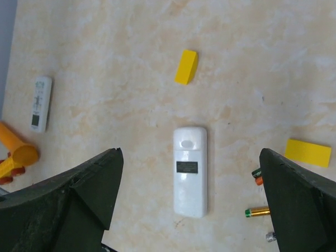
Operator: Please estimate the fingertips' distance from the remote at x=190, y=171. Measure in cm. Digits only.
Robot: 21.6
